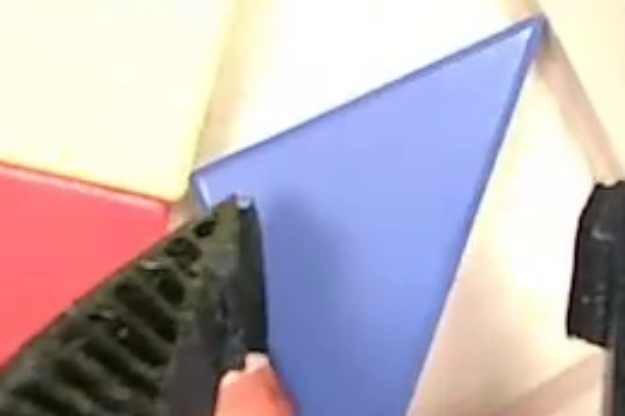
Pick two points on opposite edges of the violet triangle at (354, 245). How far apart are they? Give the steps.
Real span ≈ 3.7 cm
Edge pixels: (192, 187), (452, 280)
Span in the image = √((452 - 192)² + (280 - 187)²) = 276 px
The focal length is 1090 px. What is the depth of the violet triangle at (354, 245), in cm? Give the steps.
Depth = focal length · real span / span in the image = 1090 · 3.7 / 276 = 14.6 cm
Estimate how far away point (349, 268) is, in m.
0.14
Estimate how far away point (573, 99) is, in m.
0.15
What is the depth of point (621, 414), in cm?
9.3
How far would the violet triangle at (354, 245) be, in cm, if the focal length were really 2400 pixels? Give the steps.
Depth = focal length · real span / span in the image = 2400 · 3.7 / 276 = 32.2 cm
